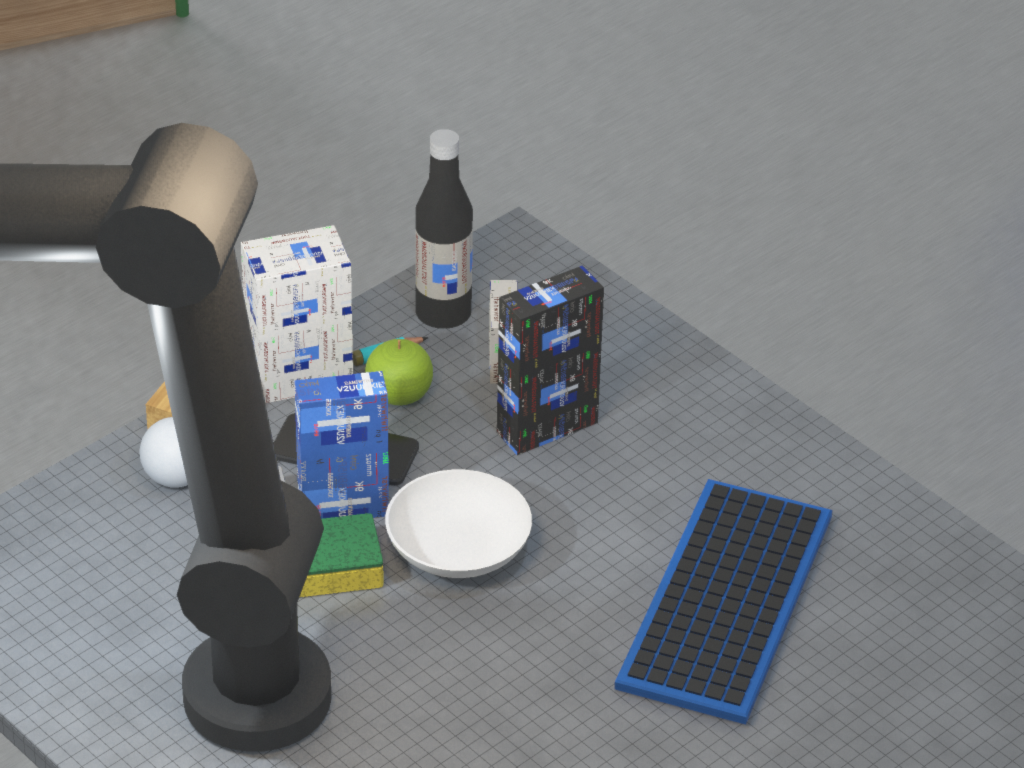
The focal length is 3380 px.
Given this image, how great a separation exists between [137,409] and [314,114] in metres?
0.715

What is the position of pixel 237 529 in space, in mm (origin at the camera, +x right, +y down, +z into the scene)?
(-242, 128, 2986)

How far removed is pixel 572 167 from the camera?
16.698 ft

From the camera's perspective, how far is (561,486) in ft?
11.203

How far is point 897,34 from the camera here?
17.597 feet

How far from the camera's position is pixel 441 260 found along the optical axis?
3.534m

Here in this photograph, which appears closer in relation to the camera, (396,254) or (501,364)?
(501,364)

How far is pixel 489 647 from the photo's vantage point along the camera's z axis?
324.3 cm

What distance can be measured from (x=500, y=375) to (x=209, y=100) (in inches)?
74.44

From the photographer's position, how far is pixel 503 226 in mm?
3728

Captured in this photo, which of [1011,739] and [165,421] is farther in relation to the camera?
[165,421]

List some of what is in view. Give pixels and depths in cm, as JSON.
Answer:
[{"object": "bowl", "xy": [458, 523], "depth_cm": 336.5}]

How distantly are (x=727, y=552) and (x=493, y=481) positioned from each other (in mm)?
244

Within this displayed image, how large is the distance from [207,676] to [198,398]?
1.229 ft

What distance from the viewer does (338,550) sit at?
3289 millimetres

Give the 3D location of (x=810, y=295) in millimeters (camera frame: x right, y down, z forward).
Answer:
(430, -128, 4873)

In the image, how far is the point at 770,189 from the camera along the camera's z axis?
505.8 centimetres
